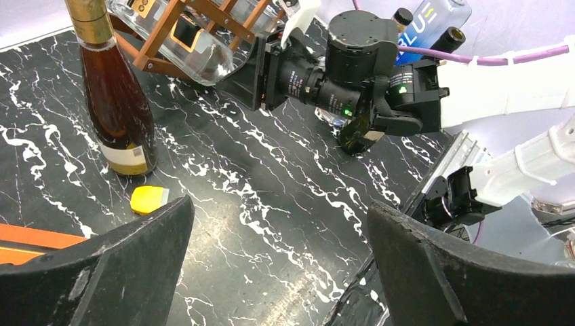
[INFO] the bottle at pixel (116, 102) separation from fingertips: 26.5 centimeters
[INFO] the wooden wine rack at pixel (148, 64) sideways correction: 17.7 centimeters left
[INFO] lens-to-wooden wine rack distance: 39.0 centimeters
